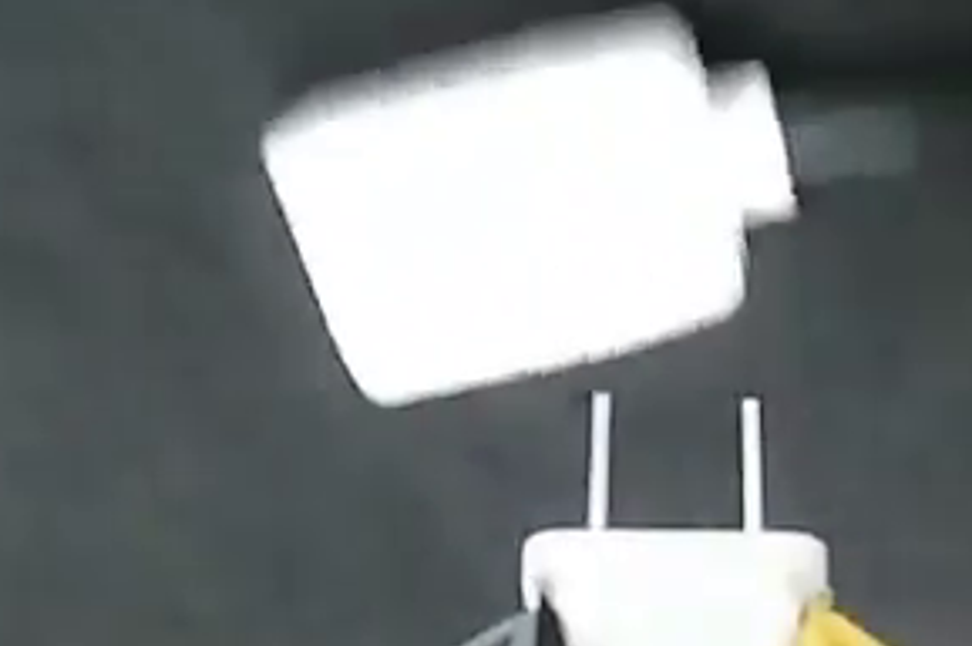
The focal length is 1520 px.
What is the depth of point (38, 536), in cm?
22.0
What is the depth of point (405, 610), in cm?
22.3
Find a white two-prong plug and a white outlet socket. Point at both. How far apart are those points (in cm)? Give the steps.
White two-prong plug: at (667, 600), depth ≈ 12.7 cm
White outlet socket: at (519, 210), depth ≈ 18.0 cm
Gap across the image ≈ 4.4 cm
Depth gap = 18.0 - 12.7 = 5.3 cm
Total distance = √(gap across the image² + depth gap²) = √(4.4² + 5.3²) = 6.9 cm
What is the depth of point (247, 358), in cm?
20.7
